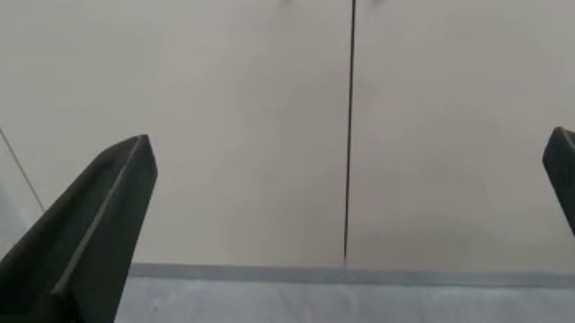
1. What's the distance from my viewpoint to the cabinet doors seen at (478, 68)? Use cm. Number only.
50
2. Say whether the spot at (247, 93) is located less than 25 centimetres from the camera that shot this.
No
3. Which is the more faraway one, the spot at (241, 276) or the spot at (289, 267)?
spot at (241, 276)
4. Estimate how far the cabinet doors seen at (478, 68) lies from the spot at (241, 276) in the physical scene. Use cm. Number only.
51
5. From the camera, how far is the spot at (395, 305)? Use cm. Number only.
80
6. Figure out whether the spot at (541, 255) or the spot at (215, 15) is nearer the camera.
spot at (215, 15)
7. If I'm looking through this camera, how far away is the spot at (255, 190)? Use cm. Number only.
63
